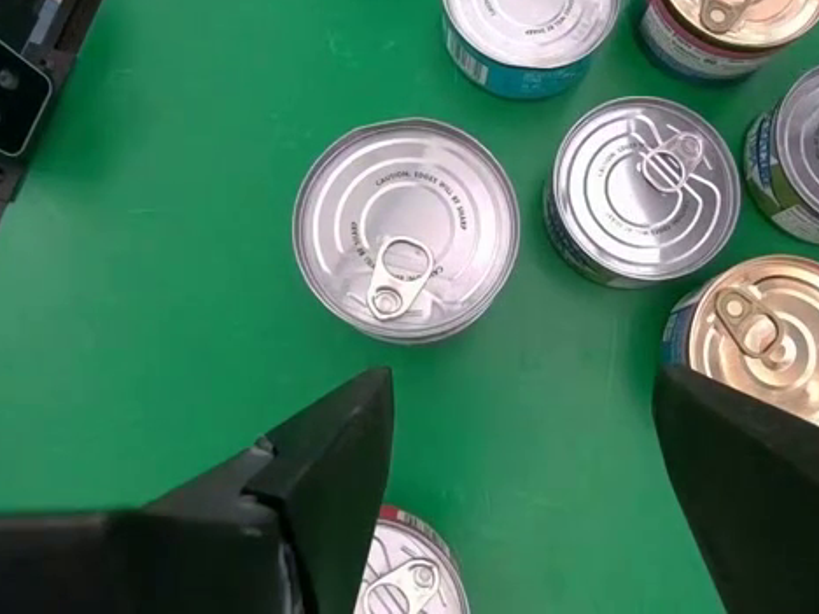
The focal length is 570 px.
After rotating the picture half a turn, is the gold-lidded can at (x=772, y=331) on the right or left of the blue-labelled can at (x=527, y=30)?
left

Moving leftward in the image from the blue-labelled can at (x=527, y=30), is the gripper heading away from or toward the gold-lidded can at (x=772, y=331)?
away from

